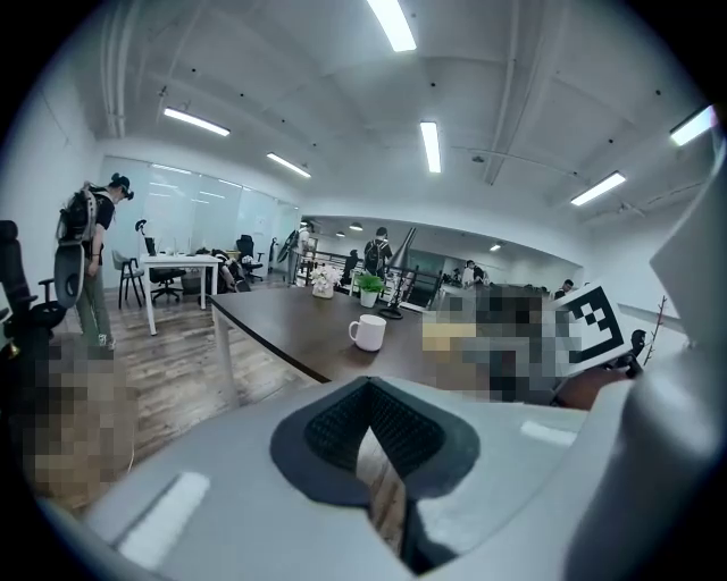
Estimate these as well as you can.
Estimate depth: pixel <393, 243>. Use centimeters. It's about 484.7 centimeters away.
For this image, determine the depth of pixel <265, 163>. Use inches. The camera is 138.5 inches from pixel <265, 163>.
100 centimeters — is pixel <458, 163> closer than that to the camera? no
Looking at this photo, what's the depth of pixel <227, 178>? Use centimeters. It's roughly 289.5 centimeters from the lens.
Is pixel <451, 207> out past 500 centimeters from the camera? no
